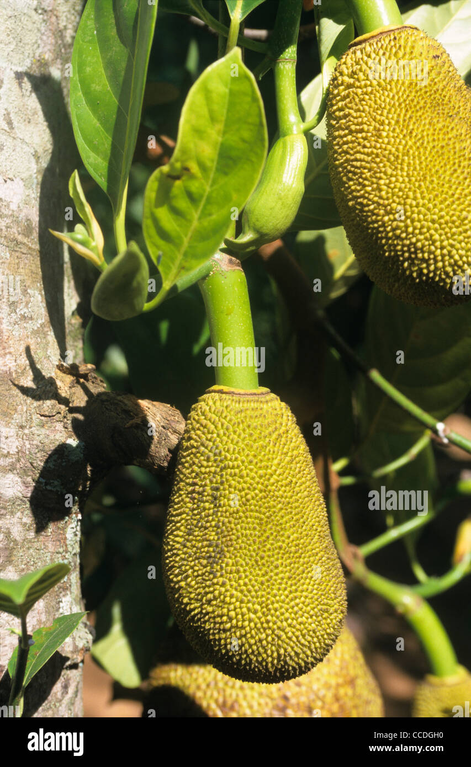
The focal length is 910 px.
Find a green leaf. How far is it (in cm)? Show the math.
Location: (205, 170)
Edge pixels: (159, 301), (239, 51)
Span in the image = sqrt((239 - 159)^2 + (301 - 51)^2) = 262 px
Actual span ≈ 19.7 cm
Depth = focal length * actual span / span in the image = 910 * 19.7 / 262 = 68.4 cm
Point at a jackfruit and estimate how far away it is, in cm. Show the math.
Location: (250, 540)
Edge pixels: (227, 388), (271, 680)
Span in the image = sqrt((271 - 227)^2 + (680 - 388)^2) = 295 px
Actual span ≈ 24.2 cm
Depth = focal length * actual span / span in the image = 910 * 24.2 / 295 = 74.7 cm
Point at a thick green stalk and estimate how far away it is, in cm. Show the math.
Location: (230, 324)
Edge pixels: (220, 253), (239, 388)
Span in the image = sqrt((239 - 220)^2 + (388 - 253)^2) = 136 px
Actual span ≈ 12.0 cm
Depth = focal length * actual span / span in the image = 910 * 12.0 / 136 = 80.3 cm
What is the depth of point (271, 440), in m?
0.754
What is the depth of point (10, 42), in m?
0.840
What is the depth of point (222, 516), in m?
0.735
